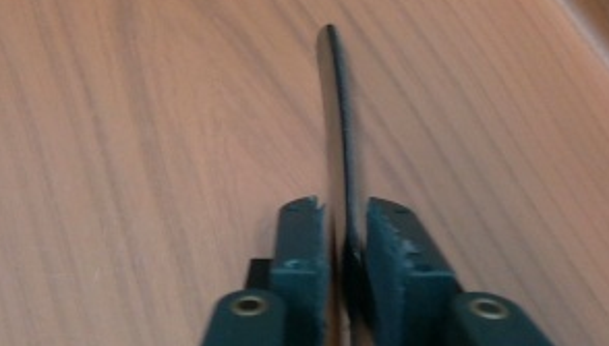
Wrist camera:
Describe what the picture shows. Two dark gripper fingers are close together around a long, thin dark object above a brown wood-grain surface.
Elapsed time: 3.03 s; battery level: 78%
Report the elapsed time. 3.03 s
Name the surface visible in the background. A brown wood-grain surface
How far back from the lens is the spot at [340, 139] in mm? 125
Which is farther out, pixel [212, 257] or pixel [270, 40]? pixel [270, 40]
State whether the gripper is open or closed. Nearly closed
